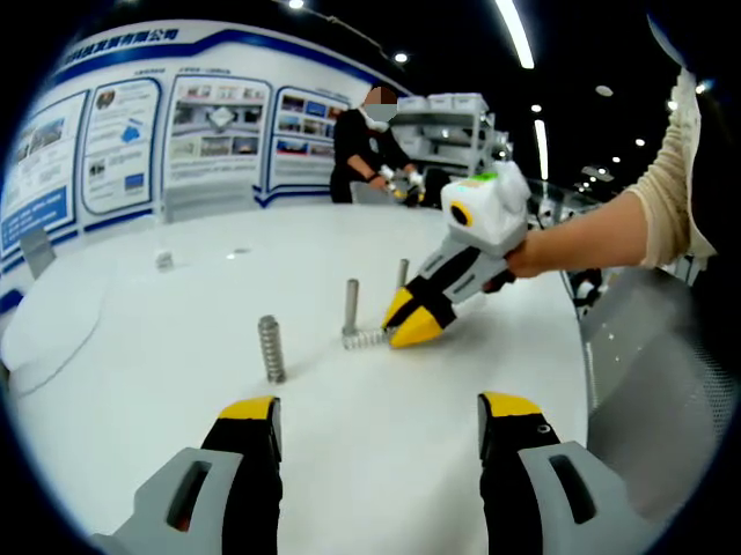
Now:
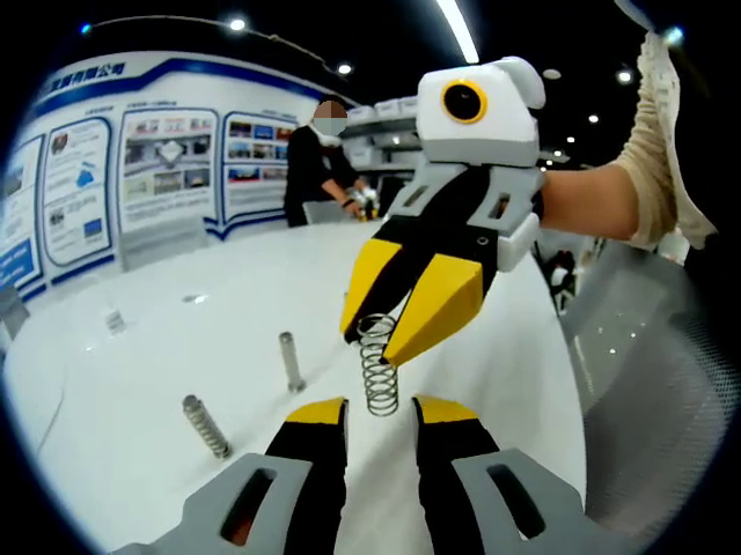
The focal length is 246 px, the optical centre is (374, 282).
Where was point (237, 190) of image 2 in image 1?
[284, 161]
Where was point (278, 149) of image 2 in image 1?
[328, 127]
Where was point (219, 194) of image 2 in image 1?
[265, 164]
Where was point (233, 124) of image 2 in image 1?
[286, 98]
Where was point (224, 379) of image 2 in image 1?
[279, 320]
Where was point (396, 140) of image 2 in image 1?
[445, 133]
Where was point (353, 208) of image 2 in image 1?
[400, 192]
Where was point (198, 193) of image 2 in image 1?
[245, 160]
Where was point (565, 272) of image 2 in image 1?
[591, 287]
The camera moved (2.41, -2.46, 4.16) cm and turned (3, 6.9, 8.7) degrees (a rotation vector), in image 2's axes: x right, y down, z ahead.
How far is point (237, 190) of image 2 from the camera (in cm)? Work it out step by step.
Same point in image 1: (284, 161)
Lens distortion: too large to triangulate
Depth by eye ≈ 193.0 cm
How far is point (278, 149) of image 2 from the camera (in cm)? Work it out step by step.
Same point in image 1: (328, 127)
Lens distortion: too large to triangulate
Depth by eye ≈ 220.1 cm
